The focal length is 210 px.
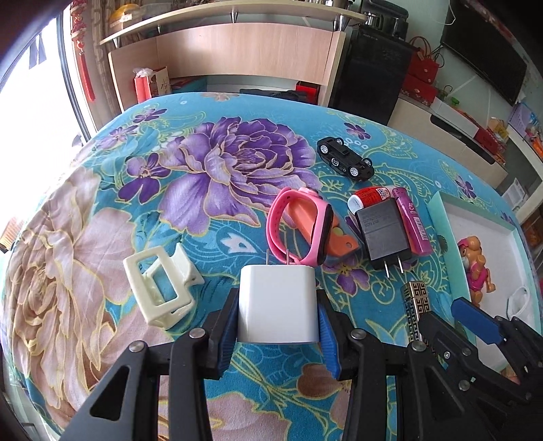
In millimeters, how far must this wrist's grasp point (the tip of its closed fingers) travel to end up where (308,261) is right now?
31

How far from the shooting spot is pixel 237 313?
10.1 cm

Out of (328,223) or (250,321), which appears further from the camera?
(328,223)

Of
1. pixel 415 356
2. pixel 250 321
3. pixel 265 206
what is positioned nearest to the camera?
pixel 415 356

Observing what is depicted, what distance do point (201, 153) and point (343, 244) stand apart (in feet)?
0.624

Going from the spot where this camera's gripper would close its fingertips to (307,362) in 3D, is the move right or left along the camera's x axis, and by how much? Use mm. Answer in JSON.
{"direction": "right", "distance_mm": 22}

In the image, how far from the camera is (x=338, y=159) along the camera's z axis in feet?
0.700

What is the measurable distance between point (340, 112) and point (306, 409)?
41.6 cm

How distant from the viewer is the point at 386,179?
0.781 feet

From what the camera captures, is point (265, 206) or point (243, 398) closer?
point (243, 398)

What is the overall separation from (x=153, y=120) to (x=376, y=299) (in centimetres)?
40.2

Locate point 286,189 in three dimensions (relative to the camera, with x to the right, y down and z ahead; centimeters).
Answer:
(0.9, -4.1, 16.6)

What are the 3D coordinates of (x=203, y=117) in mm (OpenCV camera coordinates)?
(-114, -195, 277)

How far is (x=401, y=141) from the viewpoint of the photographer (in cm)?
29.5

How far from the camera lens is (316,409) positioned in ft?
0.344

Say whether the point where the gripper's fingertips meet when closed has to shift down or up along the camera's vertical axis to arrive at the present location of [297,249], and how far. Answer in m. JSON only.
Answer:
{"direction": "up", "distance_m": 0.027}

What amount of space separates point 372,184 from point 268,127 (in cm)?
16.3

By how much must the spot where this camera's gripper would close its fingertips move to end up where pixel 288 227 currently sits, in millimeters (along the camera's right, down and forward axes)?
(12, -45, 51)

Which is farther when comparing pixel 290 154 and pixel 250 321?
pixel 290 154

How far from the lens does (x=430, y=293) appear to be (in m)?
0.160

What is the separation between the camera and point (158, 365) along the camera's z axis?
0.062 metres

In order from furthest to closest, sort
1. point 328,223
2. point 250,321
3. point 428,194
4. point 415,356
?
point 428,194
point 328,223
point 250,321
point 415,356

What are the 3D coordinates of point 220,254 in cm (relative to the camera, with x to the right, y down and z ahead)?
(-4.4, 1.2, 16.0)

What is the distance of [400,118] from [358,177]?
121.4 cm

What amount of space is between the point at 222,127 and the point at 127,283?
0.237 m

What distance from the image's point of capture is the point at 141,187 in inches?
7.46

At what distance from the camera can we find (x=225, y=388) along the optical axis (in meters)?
0.108
